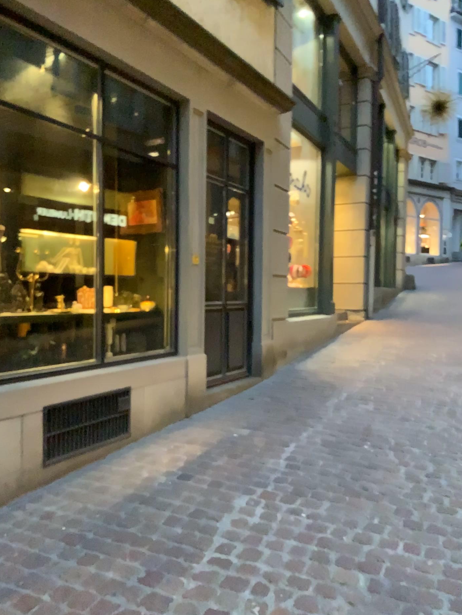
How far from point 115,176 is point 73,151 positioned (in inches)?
35.1

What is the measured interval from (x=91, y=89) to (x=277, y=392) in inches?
114

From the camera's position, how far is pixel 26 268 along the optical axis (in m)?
3.39

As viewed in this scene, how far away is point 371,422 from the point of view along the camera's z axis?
13.0 feet

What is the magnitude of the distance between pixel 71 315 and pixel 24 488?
1.22m

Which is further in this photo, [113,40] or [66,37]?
[113,40]

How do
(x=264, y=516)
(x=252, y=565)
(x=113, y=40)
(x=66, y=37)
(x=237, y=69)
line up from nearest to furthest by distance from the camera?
(x=252, y=565), (x=264, y=516), (x=66, y=37), (x=113, y=40), (x=237, y=69)

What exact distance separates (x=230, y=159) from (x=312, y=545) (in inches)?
133

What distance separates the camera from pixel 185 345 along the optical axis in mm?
4274

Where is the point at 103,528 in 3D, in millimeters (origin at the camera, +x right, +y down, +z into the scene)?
(-592, 1028, 2485)

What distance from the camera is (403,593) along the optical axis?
6.65ft

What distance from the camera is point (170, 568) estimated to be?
2.19 m

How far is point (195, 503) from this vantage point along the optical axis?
2730 millimetres

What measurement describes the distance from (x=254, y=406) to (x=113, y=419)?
1.36 m

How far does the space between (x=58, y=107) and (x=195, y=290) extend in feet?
5.51

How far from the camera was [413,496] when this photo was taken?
9.20ft

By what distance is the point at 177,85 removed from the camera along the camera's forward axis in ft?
13.2

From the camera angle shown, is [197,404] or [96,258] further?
[197,404]

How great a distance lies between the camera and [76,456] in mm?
3219

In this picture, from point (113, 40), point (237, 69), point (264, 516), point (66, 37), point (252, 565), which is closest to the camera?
point (252, 565)

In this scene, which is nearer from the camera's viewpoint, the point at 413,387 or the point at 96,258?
the point at 96,258

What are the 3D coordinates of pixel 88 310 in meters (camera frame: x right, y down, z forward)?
(-0.93, 0.02, 3.50)

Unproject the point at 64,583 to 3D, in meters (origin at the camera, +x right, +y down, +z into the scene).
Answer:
(-0.65, 1.08, 2.09)
